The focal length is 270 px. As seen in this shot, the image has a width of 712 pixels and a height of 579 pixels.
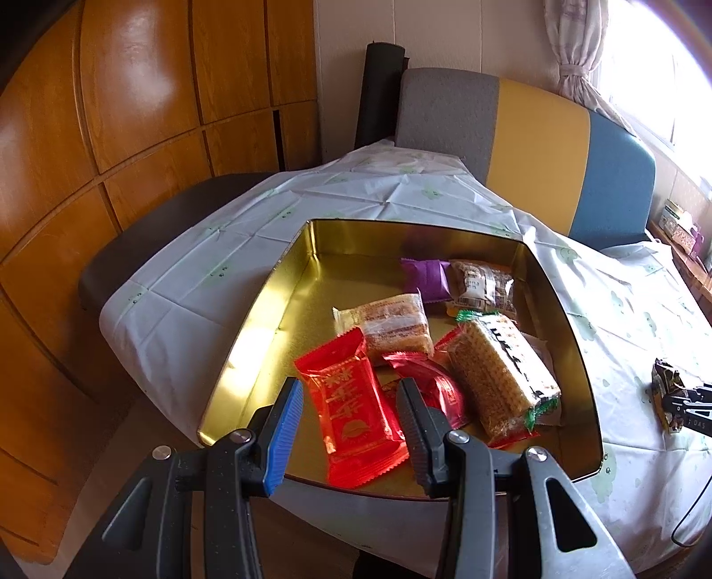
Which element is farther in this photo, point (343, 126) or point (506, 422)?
point (343, 126)

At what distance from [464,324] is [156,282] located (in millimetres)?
408

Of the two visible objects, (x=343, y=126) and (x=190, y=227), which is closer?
(x=190, y=227)

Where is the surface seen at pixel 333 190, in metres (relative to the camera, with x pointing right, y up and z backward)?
(-0.031, 0.234, -0.495)

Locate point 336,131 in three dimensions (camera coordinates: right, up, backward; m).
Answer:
(-0.069, 0.956, -1.231)

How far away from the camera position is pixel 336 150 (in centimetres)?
130.8

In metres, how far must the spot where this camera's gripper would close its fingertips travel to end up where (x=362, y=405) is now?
0.058

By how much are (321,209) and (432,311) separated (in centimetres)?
28.4

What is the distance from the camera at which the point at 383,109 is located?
35.50 inches

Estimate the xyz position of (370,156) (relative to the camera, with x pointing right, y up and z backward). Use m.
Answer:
(0.060, 0.459, -0.718)

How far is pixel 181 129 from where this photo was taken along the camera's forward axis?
1.882ft

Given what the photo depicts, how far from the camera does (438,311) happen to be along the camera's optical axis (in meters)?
0.271

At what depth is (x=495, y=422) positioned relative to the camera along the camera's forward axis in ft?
0.536

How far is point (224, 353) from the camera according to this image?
248mm

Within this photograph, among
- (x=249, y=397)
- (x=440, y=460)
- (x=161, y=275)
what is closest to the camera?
(x=440, y=460)

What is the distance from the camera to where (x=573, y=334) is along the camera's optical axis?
0.177 metres

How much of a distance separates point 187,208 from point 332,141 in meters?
1.041

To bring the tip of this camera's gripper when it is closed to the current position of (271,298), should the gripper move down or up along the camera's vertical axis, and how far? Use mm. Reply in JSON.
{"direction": "up", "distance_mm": 47}

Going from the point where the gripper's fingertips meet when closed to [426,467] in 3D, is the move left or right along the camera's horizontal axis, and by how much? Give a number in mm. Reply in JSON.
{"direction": "right", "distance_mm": 23}

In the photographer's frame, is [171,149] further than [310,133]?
No

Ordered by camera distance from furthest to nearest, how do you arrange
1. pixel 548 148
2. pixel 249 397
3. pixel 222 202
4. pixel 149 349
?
pixel 548 148 > pixel 222 202 > pixel 149 349 > pixel 249 397

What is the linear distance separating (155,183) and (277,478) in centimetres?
85.0

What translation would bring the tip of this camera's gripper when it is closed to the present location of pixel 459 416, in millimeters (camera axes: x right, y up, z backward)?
(78, -39, -41)

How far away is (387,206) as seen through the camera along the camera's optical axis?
442 mm

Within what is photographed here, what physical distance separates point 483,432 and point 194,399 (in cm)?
24.8

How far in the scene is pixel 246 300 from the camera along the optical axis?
0.300m

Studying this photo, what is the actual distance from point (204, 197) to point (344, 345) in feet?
1.932
